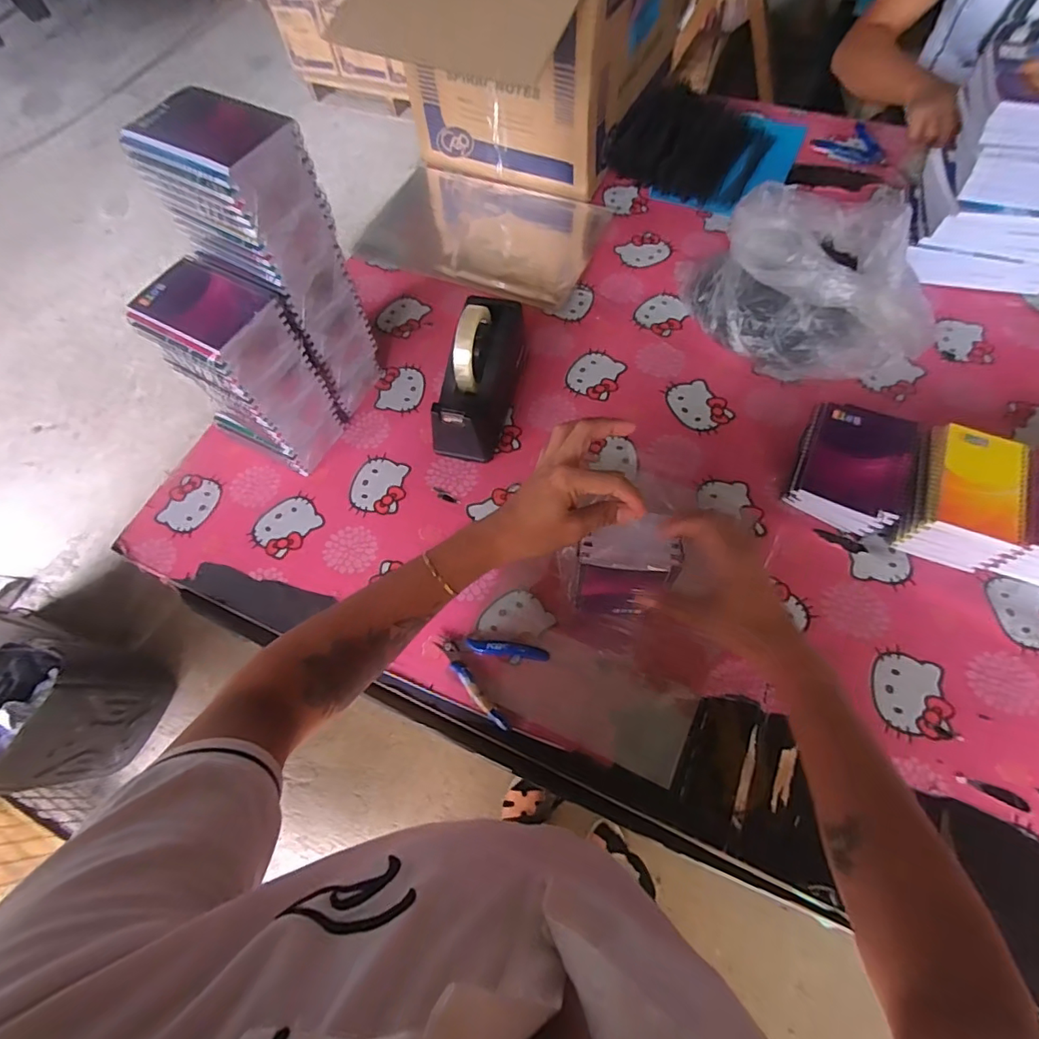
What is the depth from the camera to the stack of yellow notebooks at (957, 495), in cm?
57.9
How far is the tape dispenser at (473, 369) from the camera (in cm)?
66.7
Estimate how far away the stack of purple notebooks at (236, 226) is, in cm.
59.9
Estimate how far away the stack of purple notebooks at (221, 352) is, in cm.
61.6
